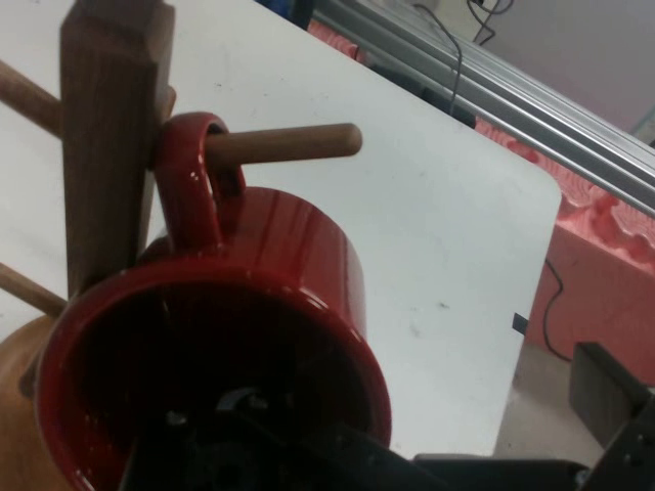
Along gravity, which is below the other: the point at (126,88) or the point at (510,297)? the point at (510,297)
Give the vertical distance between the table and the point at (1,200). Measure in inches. 0.0 in
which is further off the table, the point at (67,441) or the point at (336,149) the point at (336,149)
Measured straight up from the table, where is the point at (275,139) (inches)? 11.9 in
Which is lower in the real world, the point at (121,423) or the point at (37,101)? the point at (121,423)
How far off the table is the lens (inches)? 16.4 in
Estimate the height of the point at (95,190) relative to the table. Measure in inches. 10.5 in
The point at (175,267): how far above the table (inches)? 11.0 in
